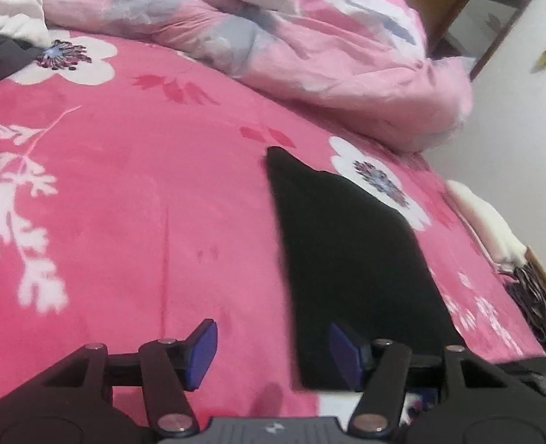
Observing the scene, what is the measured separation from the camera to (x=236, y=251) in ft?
0.817

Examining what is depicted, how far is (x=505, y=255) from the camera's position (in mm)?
669

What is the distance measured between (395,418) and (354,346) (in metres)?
0.046

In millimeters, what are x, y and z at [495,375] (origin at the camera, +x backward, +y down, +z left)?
(-68, 40, -61)

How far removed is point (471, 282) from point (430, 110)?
1.344 ft

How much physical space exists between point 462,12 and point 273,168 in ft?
10.523

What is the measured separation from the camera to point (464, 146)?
188.5 cm

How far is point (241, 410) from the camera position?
0.154m

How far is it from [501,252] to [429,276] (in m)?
0.464

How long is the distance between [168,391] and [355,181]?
50.8 centimetres

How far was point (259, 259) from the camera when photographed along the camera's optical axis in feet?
0.837

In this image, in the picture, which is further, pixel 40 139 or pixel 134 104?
pixel 134 104

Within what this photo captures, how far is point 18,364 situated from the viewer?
107 millimetres

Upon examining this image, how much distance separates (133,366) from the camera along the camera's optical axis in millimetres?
85

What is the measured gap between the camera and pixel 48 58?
333mm

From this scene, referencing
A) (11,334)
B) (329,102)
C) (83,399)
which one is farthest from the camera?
(329,102)

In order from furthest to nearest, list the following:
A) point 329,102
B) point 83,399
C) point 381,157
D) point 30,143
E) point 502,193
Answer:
point 502,193 > point 381,157 > point 329,102 > point 30,143 > point 83,399

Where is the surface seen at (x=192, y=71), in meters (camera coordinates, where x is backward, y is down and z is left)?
(-0.550, -0.278, 0.145)

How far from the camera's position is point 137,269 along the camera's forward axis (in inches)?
7.37

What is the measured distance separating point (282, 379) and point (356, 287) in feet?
0.428

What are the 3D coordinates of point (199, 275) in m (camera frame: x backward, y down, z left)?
(-0.212, 0.035, 0.048)

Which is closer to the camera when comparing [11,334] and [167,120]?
[11,334]
